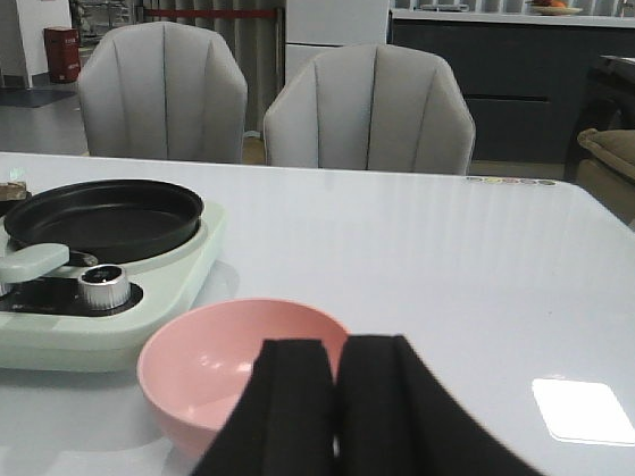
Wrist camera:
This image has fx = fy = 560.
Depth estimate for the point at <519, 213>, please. 75.2 centimetres from the camera.
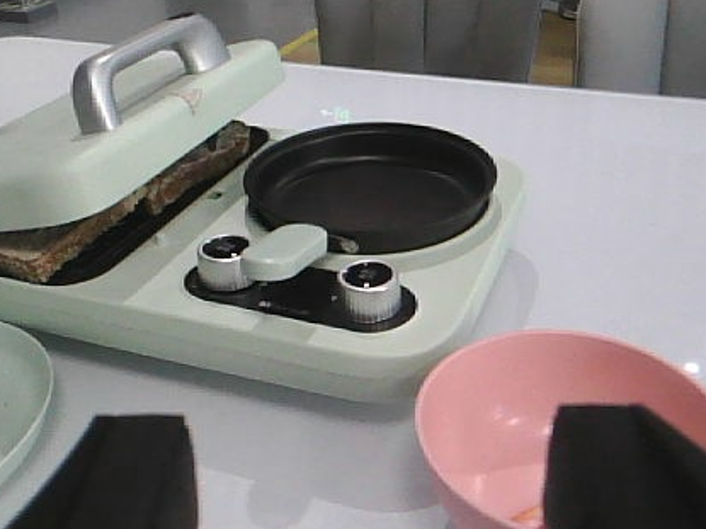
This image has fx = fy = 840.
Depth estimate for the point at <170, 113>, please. 49.6 centimetres from the camera.
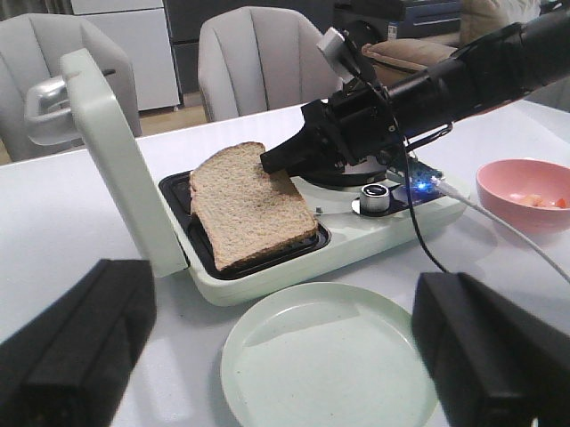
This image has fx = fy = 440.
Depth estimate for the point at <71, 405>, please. 6.5 centimetres from the camera.
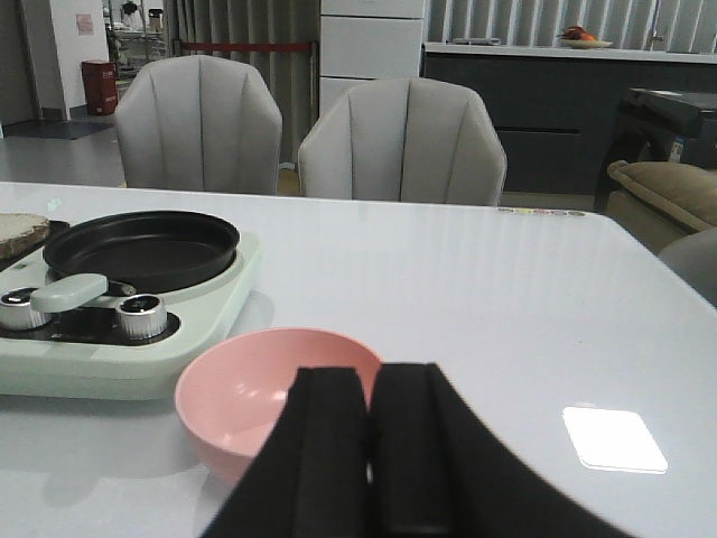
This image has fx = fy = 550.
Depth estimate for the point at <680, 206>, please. 133.0 centimetres from the camera.
